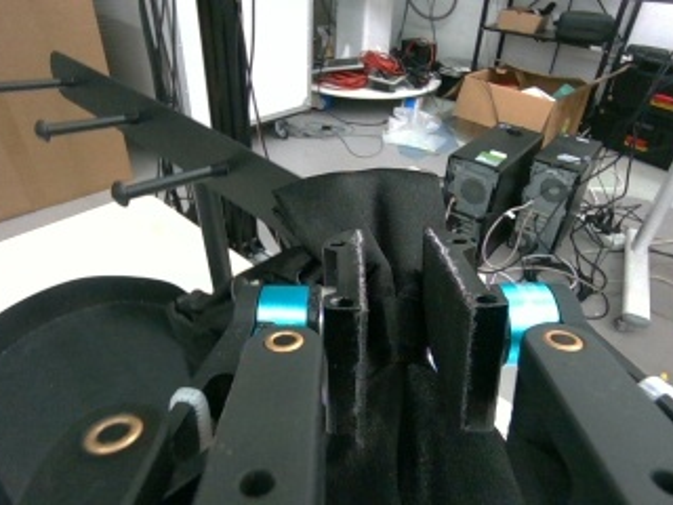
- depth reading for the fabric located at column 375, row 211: 5.4 inches
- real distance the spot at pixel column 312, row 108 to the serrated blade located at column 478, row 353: not in this picture
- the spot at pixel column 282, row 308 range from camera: 3.4 inches
